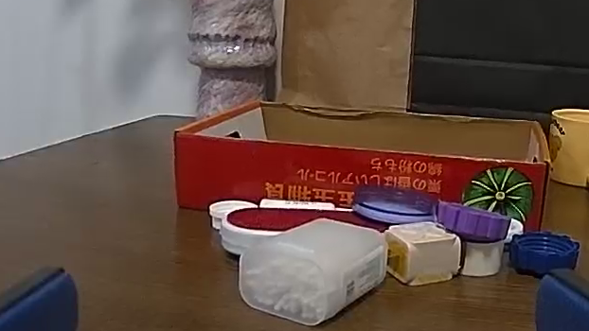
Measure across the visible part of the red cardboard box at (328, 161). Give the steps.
Actual size ~ 32.3 cm
Edges: (174, 152), (547, 174)
Apparent size = sqrt((547 - 174)**2 + (174 - 152)**2) = 374 px
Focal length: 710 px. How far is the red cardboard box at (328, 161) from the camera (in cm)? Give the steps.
Depth = focal length * actual size / apparent size = 710 * 32.3 / 374 = 61.3 cm
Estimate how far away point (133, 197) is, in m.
0.664
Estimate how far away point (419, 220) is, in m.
0.513
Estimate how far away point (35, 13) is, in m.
1.251
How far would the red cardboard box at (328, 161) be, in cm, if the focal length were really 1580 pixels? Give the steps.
Depth = focal length * actual size / apparent size = 1580 * 32.3 / 374 = 136.5 cm
